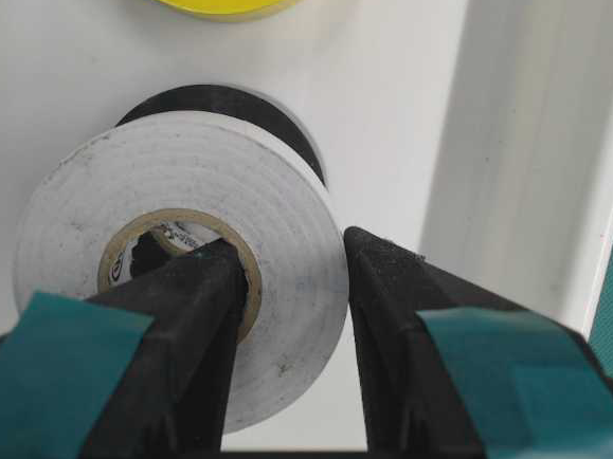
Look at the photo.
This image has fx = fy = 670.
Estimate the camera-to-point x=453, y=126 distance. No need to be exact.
20 cm.
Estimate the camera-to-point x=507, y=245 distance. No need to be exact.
20 cm.
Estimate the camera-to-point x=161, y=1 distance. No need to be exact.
18 cm.
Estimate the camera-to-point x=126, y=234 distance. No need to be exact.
12 cm.
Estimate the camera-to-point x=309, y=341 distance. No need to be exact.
13 cm.
